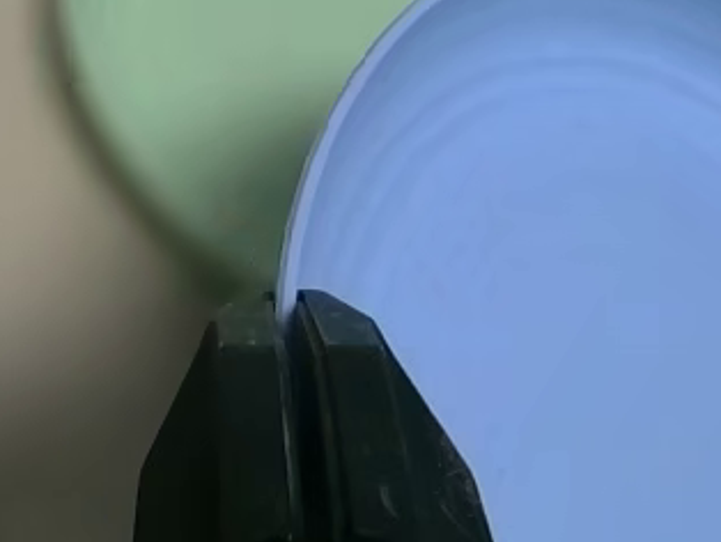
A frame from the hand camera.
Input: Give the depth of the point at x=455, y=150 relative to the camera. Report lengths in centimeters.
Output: 17.2 cm
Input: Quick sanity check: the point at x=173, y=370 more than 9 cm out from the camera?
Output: yep
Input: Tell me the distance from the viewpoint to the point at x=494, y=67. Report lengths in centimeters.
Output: 17.7 cm
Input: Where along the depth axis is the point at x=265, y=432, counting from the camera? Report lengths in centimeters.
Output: 9.1 cm
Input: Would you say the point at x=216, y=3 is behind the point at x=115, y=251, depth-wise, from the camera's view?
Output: yep
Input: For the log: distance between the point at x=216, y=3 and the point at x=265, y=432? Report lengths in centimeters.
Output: 21.1 cm
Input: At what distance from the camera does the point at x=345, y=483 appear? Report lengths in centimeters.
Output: 8.5 cm
